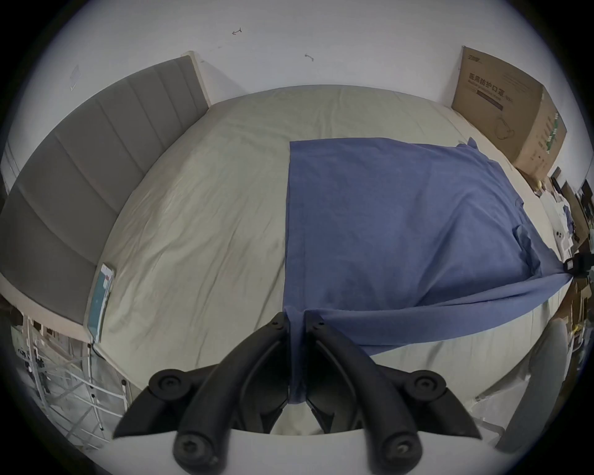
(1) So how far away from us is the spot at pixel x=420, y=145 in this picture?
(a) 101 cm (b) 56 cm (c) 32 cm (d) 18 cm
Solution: (c) 32 cm
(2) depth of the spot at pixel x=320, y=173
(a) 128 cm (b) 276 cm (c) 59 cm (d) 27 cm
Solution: (d) 27 cm
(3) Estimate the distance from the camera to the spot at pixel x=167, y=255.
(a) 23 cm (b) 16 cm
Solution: (a) 23 cm
